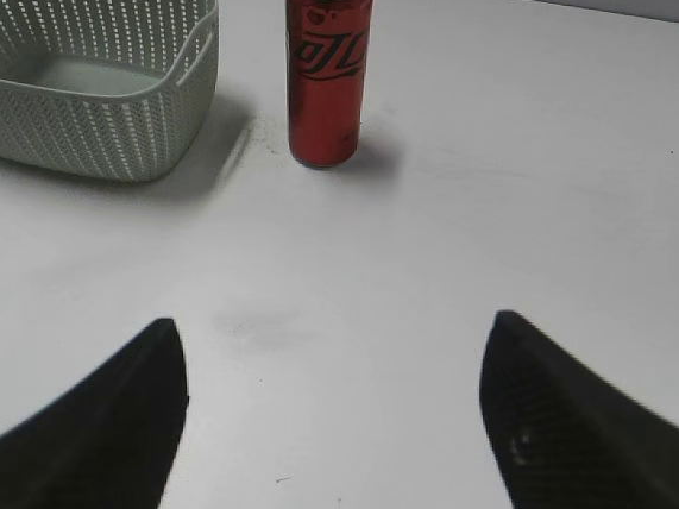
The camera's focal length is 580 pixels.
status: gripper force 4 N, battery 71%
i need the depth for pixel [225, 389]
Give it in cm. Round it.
Depth: 33 cm.
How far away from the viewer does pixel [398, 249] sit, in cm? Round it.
Somewhere near 40 cm.
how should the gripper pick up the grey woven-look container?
pinch it gently by the rim
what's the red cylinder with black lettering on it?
it looks like a can of cola.
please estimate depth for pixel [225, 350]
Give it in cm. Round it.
Maybe 35 cm.
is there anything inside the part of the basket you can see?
no, the part of the basket in view looks empty.
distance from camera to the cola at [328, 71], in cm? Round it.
Around 38 cm.
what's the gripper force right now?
the gripper force is 4 N.
